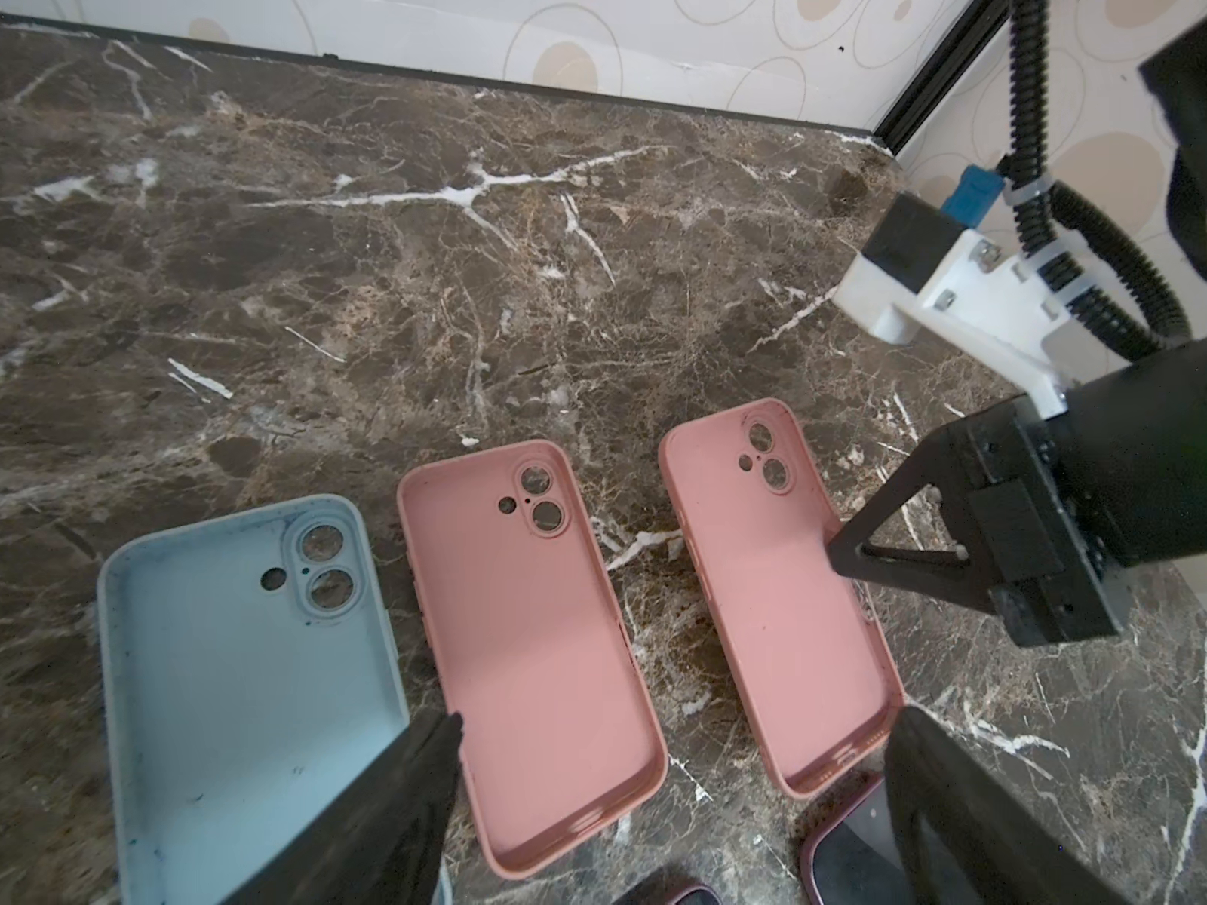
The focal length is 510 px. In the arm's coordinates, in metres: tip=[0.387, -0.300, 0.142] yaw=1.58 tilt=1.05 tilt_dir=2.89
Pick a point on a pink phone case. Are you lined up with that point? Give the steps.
Pink phone case: at (566, 756)
Spot straight below the gripper: (527, 759)
Gap right in the image ≈ 0.015 m
Gap up in the image ≈ 0.001 m
Image right, in the arm's axes = (cos(yaw), sin(yaw)) = (cos(1.58), sin(1.58)) = (-0.009, 1.000)
Image up, in the arm's axes = (-sin(yaw), cos(yaw)) = (-1.000, -0.009)
Move = gap right × image right + gap up × image up = 0.015 × (-0.009, 1.000) + 0.001 × (-1.000, -0.009) = (-0.001, 0.015) m
Target = tip + move = (0.387, -0.300) + (-0.001, 0.015) = (0.386, -0.285) m
Distance to move = √((-0.001)² + 0.015²) = 0.015 m
Lined up (within 0.02 m)? 0.015 < 0.02, so yes
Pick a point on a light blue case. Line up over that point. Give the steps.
Light blue case: at (254, 686)
Spot straight below the gripper: (527, 759)
Gap right in the image ≈ -0.094 m
Gap up in the image ≈ 0.020 m
Image right, in the arm's axes = (cos(yaw), sin(yaw)) = (cos(1.58), sin(1.58)) = (-0.009, 1.000)
Image up, in the arm's axes = (-sin(yaw), cos(yaw)) = (-1.000, -0.009)
Move = gap right × image right + gap up × image up = -0.094 × (-0.009, 1.000) + 0.020 × (-1.000, -0.009) = (-0.019, -0.094) m
Target = tip + move = (0.387, -0.300) + (-0.019, -0.094) = (0.368, -0.394) m
Distance to move = √((-0.019)² + (-0.094)²) = 0.096 m
Lined up before the move (within 0.02 m)? 0.096 ≥ 0.02, so no
